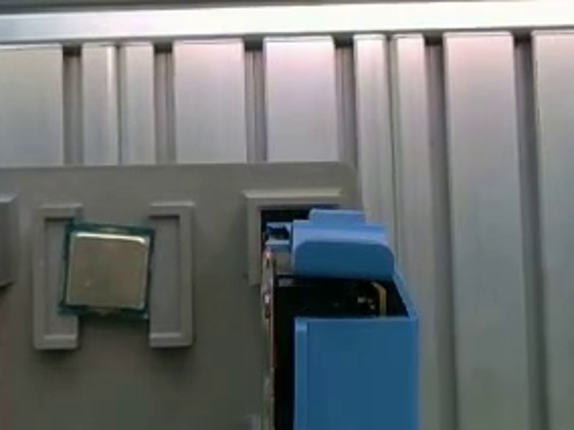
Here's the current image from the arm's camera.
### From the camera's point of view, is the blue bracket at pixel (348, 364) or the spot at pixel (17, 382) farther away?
spot at pixel (17, 382)

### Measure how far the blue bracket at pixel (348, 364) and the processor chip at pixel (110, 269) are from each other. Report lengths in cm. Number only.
21.5

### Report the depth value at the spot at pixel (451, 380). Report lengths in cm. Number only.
35.5

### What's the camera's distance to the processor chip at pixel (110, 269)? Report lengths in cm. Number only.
32.6

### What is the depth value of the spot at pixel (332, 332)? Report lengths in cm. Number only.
12.7

